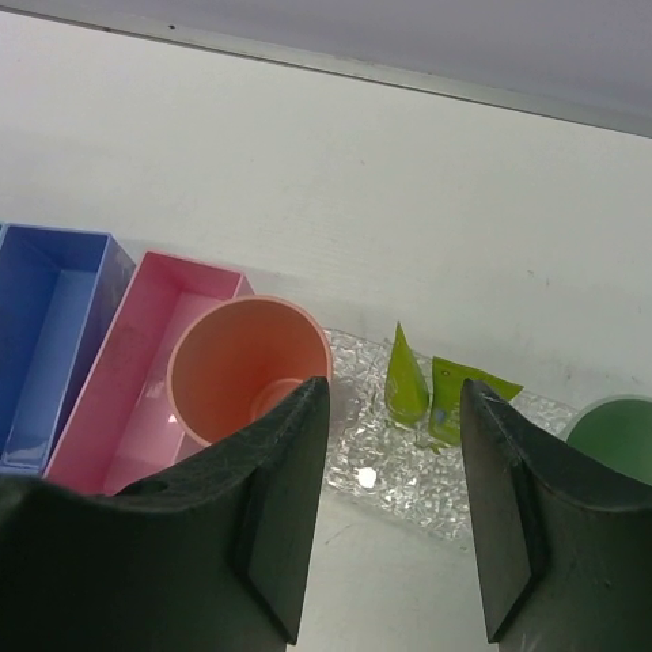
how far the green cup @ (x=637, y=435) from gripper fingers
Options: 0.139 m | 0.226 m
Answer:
0.226 m
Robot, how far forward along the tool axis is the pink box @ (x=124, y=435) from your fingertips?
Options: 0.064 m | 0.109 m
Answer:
0.109 m
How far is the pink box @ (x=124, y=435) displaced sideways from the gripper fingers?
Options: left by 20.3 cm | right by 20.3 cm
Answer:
left by 20.3 cm
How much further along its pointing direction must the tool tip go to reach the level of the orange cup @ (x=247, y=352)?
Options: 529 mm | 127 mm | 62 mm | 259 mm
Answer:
127 mm
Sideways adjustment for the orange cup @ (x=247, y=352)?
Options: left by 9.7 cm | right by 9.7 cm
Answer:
left by 9.7 cm
